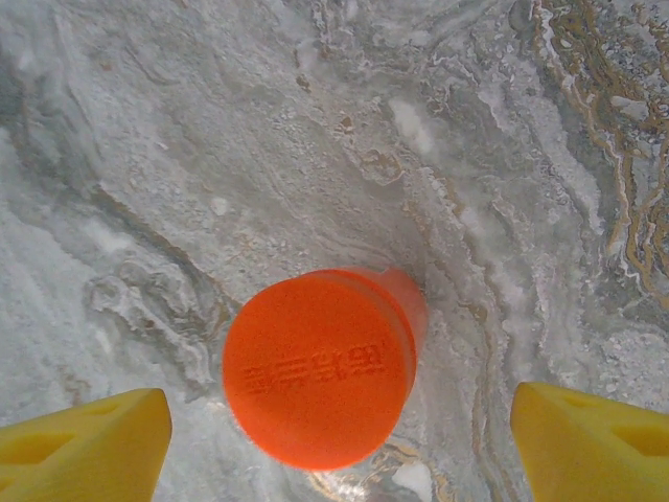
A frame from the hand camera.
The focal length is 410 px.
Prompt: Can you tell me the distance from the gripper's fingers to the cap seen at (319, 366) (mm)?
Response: 13

